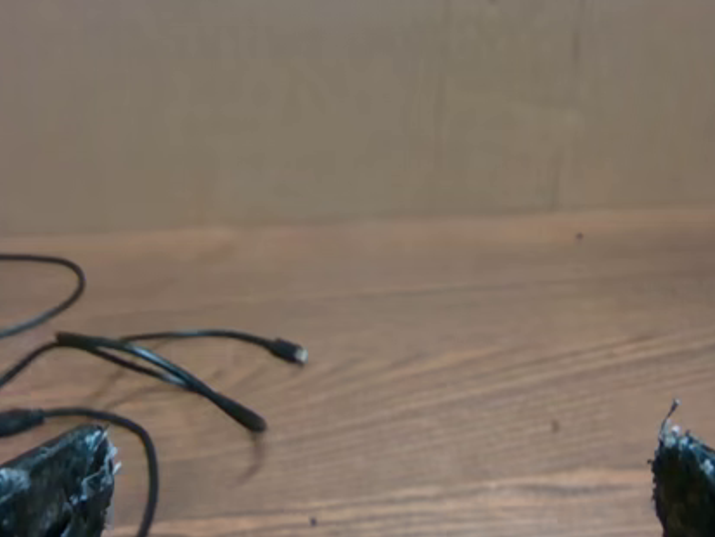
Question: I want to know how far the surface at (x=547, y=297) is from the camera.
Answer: That's 48.2 centimetres.

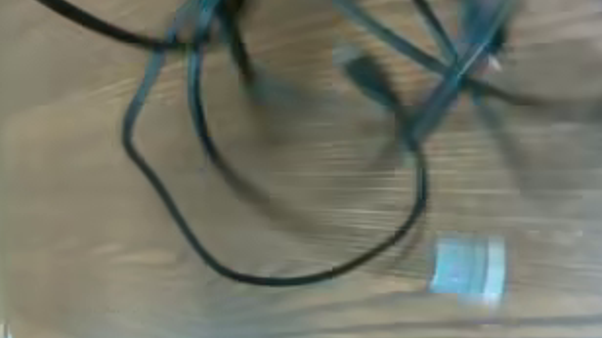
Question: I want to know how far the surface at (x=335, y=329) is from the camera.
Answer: That's 41.0 centimetres.

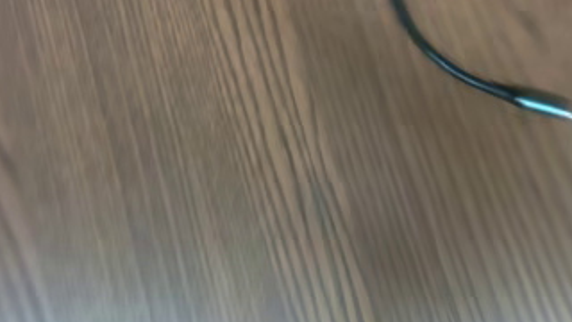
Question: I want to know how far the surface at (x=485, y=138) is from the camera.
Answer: That's 28.2 centimetres.

